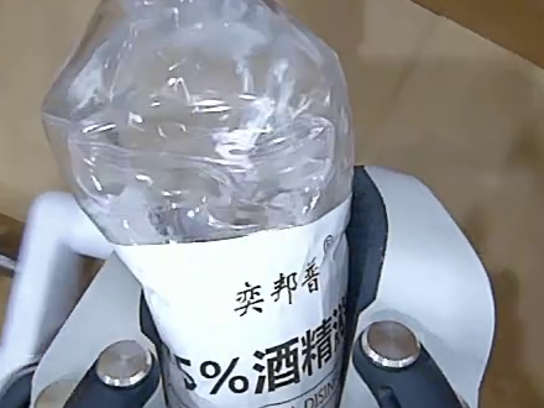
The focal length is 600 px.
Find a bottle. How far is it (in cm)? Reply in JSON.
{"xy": [200, 114], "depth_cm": 8.0}
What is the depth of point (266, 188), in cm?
8.2
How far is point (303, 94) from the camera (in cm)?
8.5
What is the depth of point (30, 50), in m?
0.233
